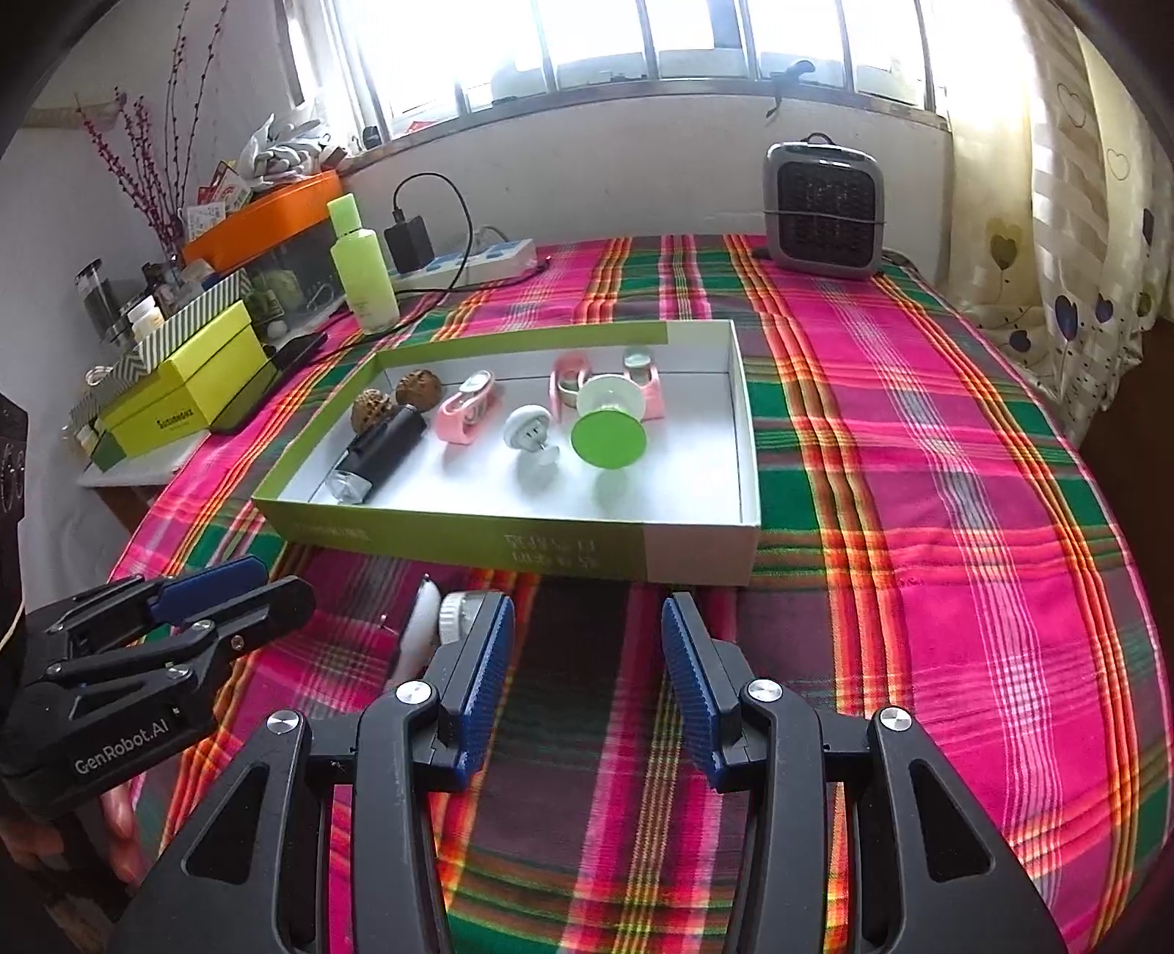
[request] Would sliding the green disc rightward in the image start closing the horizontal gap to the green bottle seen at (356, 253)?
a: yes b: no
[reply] b
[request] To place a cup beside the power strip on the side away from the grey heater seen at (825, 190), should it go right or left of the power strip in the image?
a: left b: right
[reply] a
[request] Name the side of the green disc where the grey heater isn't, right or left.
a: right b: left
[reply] b
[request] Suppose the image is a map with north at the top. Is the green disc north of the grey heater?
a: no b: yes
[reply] a
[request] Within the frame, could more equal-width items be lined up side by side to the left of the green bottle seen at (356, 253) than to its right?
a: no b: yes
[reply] a
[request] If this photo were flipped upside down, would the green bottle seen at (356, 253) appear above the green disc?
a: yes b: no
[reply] b
